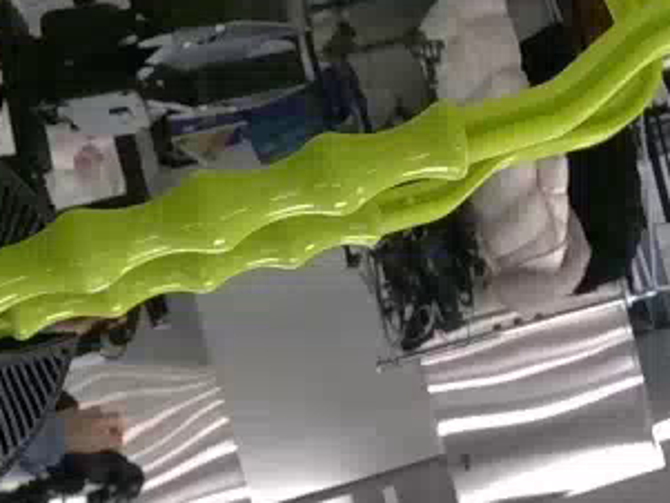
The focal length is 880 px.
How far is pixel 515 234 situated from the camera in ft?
11.412

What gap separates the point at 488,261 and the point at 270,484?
1.398 m

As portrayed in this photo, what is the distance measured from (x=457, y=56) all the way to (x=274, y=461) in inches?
75.49

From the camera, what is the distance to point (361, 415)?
3.952 m

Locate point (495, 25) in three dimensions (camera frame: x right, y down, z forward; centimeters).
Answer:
(60.9, -85.2, 338.7)

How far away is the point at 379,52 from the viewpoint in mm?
3441

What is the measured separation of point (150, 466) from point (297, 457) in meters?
0.657

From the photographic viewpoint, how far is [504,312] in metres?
3.713

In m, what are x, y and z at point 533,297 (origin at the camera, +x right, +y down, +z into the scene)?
(0.803, 0.189, 3.539)

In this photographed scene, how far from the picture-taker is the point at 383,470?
3945 mm

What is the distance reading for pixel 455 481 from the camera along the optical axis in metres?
3.977

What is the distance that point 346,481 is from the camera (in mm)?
3926

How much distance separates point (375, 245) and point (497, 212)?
51.0 centimetres

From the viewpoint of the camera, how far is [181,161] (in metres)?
4.687

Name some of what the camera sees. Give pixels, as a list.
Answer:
- ribbed green handle (317, 199)
